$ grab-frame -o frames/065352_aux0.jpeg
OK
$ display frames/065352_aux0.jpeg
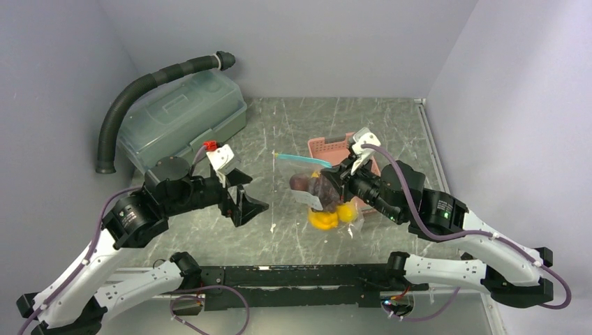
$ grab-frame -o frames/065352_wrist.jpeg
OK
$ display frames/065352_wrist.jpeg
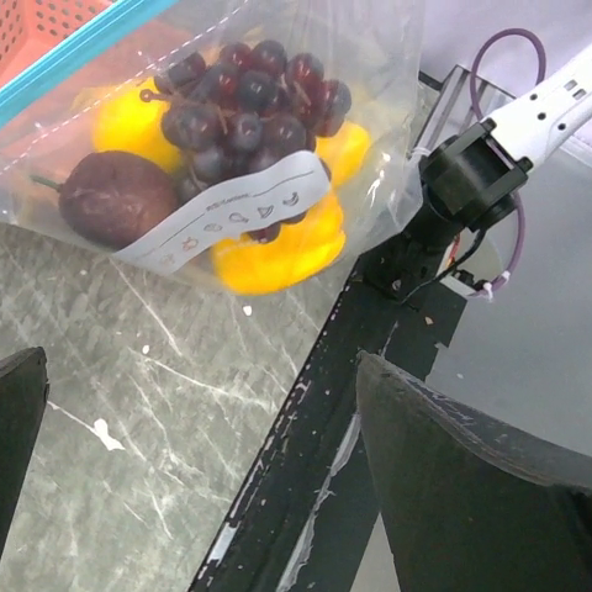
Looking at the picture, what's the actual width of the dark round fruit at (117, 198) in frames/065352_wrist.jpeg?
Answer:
Maybe 50 mm.
